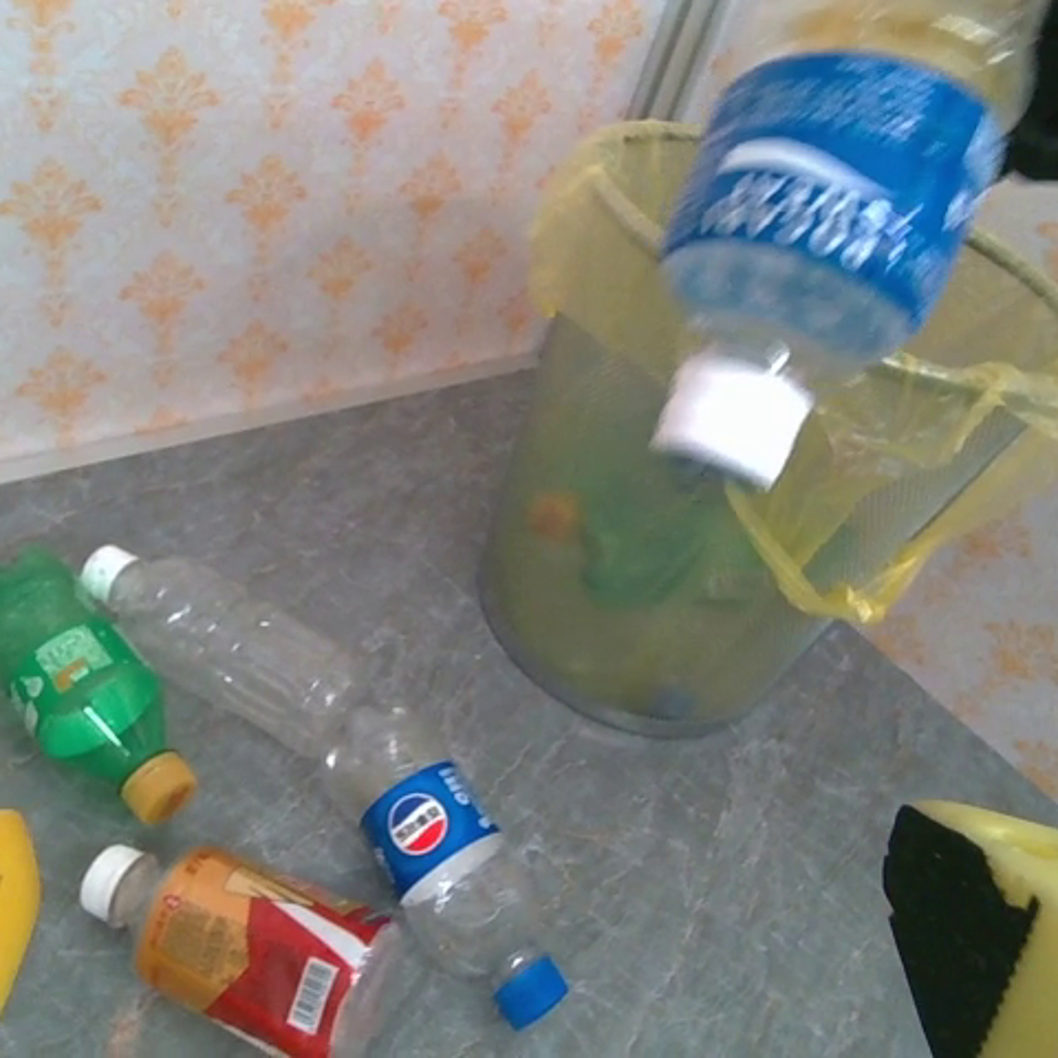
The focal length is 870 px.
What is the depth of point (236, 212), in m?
0.583
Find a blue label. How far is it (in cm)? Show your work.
Pixel: (426, 816)
Endpoints: (378, 855), (470, 794)
Span in pixels = sqrt((470 - 378)^2 + (855 - 794)^2) = 110 px
Actual span ≈ 5.0 cm
Distance from the camera = focal length * actual span / span in pixels = 870 * 5.0 / 110 = 39.5 cm
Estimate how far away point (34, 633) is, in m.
0.415
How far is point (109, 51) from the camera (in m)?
0.472
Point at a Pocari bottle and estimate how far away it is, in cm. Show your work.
Pixel: (847, 164)
Endpoints: (697, 163), (953, 265)
Span in pixels = sqrt((953 - 697)^2 + (265 - 163)^2) = 276 px
Actual span ≈ 6.1 cm
Distance from the camera = focal length * actual span / span in pixels = 870 * 6.1 / 276 = 19.2 cm
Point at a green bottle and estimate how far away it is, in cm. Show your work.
Pixel: (89, 699)
Endpoints: (26, 728), (127, 646)
Span in pixels = sqrt((127 - 26)^2 + (728 - 646)^2) = 130 px
Actual span ≈ 5.8 cm
Distance from the camera = focal length * actual span / span in pixels = 870 * 5.8 / 130 = 38.8 cm
